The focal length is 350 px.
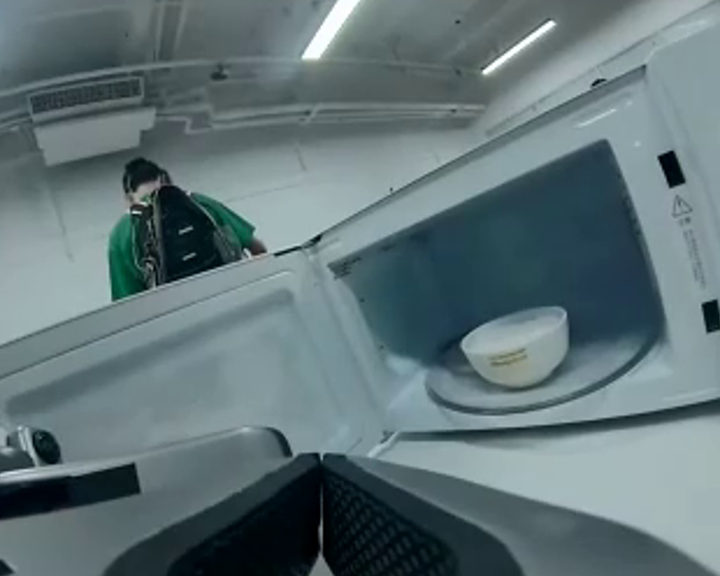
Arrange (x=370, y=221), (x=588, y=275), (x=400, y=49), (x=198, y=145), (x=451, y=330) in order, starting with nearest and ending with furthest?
(x=370, y=221), (x=588, y=275), (x=451, y=330), (x=198, y=145), (x=400, y=49)

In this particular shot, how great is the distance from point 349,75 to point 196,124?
2056mm

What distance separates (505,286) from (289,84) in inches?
149.77

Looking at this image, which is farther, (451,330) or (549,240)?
(451,330)

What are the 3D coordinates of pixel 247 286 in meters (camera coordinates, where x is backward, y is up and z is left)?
(-0.304, 0.001, 0.102)

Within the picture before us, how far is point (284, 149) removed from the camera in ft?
12.083

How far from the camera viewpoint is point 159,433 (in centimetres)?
22.9

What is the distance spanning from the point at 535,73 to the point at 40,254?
6.635 meters

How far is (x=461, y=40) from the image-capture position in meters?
4.461

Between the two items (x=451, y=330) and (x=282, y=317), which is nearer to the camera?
(x=282, y=317)

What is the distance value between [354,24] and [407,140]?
70.29 inches

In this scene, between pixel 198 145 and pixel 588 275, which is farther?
pixel 198 145

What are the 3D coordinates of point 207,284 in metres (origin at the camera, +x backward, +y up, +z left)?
(-0.279, 0.003, 0.129)

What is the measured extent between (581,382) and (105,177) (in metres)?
3.612

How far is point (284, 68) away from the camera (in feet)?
10.095

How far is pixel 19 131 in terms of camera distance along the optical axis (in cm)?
200.5

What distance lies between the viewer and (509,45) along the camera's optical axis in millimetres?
4554

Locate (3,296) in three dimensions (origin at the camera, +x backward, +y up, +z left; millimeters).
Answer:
(-2001, -62, 2868)

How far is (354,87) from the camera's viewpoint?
3.985 m

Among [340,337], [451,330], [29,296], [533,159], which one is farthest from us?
[29,296]

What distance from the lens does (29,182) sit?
7.311 feet

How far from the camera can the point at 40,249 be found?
2.232m

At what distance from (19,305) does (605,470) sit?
3455 millimetres
